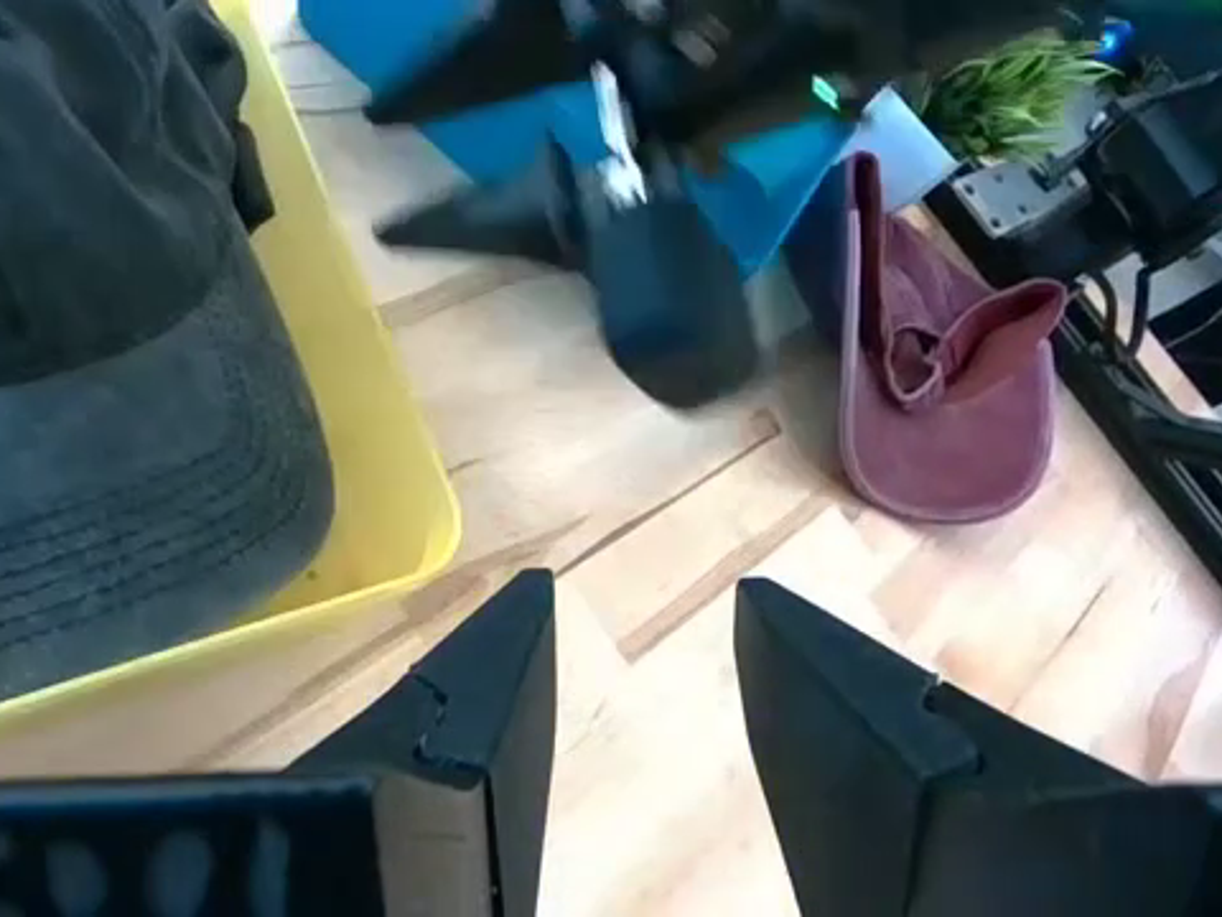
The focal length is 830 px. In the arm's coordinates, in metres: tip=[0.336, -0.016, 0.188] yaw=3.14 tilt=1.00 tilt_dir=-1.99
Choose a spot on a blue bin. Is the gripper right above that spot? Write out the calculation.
Blue bin: pixel (492, 138)
Where the gripper would land: (293, 794)
Error right in the image ≈ 0.030 m
Error up in the image ≈ 0.268 m
Image right, in the arm's axes = (cos(yaw), sin(yaw)) = (cos(3.14), sin(3.14)) = (-1.000, 0.002)
Image up, in the arm's axes = (-sin(yaw), cos(yaw)) = (-0.002, -1.000)
Move = error right × image right + error up × image up = 0.030 × (-1.000, 0.002) + 0.268 × (-0.002, -1.000) = (-0.031, -0.268) m
New position = tip + move = (0.336, -0.016) + (-0.031, -0.268) = (0.305, -0.284) m
Length of the move = √((-0.031)² + (-0.268)²) = 0.270 m
Lined up (within 0.02 m)? 0.270 ≥ 0.02, so no
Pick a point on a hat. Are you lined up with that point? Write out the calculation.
Hat: pixel (945, 347)
Where the gripper would land: (293, 794)
Error right in the image ≈ 0.305 m
Error up in the image ≈ 0.252 m
Image right, in the arm's axes = (cos(yaw), sin(yaw)) = (cos(3.14), sin(3.14)) = (-1.000, 0.002)
Image up, in the arm's axes = (-sin(yaw), cos(yaw)) = (-0.002, -1.000)
Move = error right × image right + error up × image up = 0.305 × (-1.000, 0.002) + 0.252 × (-0.002, -1.000) = (-0.306, -0.251) m
New position = tip + move = (0.336, -0.016) + (-0.306, -0.251) = (0.030, -0.267) m
Length of the move = √((-0.306)² + (-0.251)²) = 0.396 m
Lined up (within 0.02 m)? 0.396 ≥ 0.02, so no
